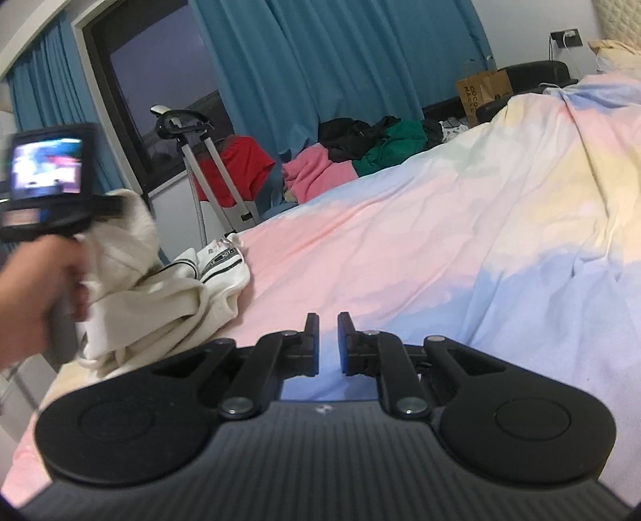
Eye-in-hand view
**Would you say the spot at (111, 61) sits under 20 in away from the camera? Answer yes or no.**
No

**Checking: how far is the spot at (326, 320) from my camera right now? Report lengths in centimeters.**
About 27.1 cm

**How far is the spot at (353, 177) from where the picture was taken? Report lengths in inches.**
About 46.9 in

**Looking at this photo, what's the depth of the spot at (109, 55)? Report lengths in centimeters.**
About 128.9 cm

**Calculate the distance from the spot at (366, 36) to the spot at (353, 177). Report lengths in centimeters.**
About 92.0 cm

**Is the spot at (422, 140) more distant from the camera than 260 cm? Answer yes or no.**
No

